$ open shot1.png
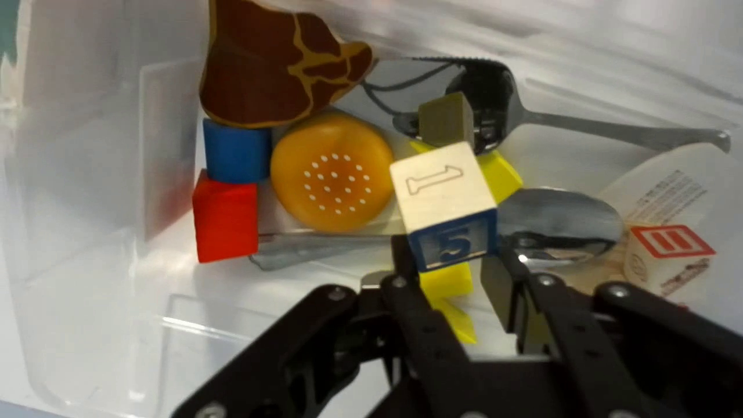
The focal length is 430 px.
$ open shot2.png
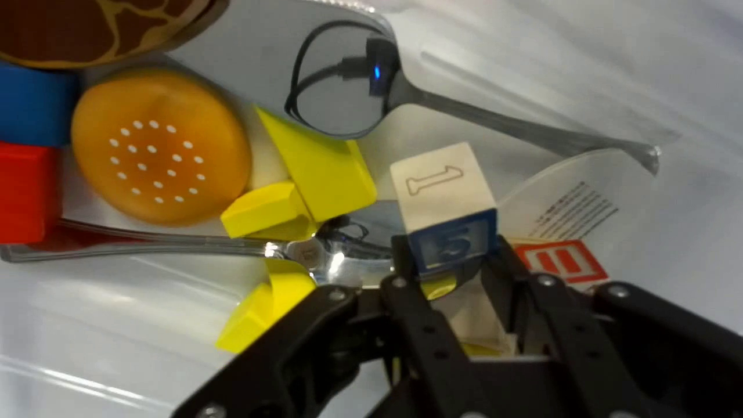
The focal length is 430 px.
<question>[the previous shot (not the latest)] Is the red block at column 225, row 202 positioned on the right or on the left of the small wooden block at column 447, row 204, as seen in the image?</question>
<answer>left</answer>
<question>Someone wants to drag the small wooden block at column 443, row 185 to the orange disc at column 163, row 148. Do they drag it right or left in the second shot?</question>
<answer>left</answer>
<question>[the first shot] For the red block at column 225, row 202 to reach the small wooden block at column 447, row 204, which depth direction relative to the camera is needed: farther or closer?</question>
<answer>closer</answer>
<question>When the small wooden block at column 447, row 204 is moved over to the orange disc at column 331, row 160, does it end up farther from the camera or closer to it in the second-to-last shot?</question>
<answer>farther</answer>
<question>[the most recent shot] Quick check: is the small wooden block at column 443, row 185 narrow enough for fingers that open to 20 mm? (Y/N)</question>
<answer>N</answer>
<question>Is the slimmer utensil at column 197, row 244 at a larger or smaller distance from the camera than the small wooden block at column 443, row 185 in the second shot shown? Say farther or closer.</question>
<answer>farther</answer>
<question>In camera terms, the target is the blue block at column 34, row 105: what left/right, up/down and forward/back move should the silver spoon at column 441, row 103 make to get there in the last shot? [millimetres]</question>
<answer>left 165, down 4, back 12</answer>
